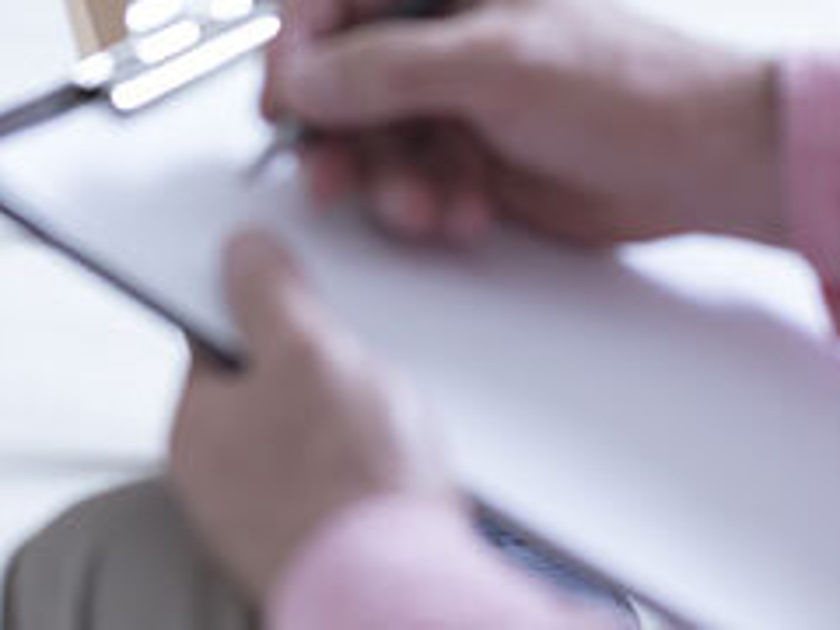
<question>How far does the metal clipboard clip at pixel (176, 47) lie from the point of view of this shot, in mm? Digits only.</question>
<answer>963</answer>
